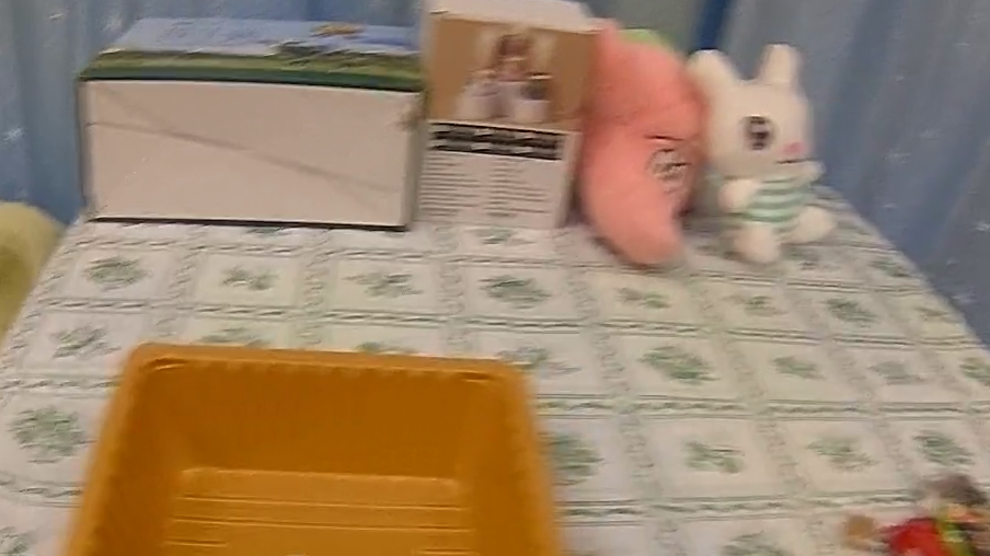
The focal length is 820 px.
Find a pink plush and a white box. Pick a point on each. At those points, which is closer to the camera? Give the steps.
Pink plush: at (644, 108), depth ≈ 68.4 cm
White box: at (206, 118), depth ≈ 57.7 cm
Compare the depths: 57.7 < 68.4
Answer: white box
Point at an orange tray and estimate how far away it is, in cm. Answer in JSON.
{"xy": [401, 474], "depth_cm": 45.3}
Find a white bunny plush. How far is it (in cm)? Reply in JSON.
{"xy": [760, 123], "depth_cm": 66.8}
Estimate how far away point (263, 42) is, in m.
0.64
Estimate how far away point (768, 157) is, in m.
0.68
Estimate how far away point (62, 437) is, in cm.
42.2
